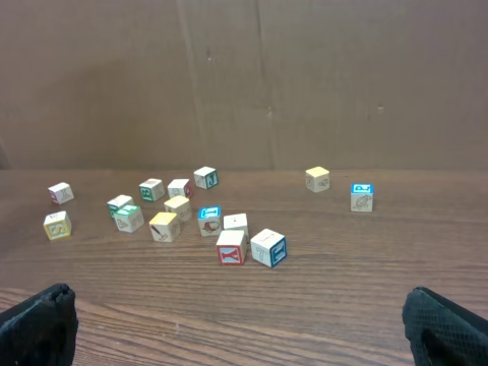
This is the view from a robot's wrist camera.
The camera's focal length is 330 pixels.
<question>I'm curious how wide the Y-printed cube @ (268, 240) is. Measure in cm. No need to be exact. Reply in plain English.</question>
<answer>From the image, the width of the Y-printed cube @ (268, 240) is estimated at 4 cm.</answer>
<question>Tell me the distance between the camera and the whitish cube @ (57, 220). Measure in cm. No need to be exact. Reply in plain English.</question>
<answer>In this image, the depth of the whitish cube @ (57, 220) is roughly 51 cm.</answer>
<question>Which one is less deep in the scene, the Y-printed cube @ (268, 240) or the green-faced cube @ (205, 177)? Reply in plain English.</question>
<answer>The Y-printed cube @ (268, 240) and the green-faced cube @ (205, 177) differ in depth, and the closer of them is the Y-printed cube.</answer>
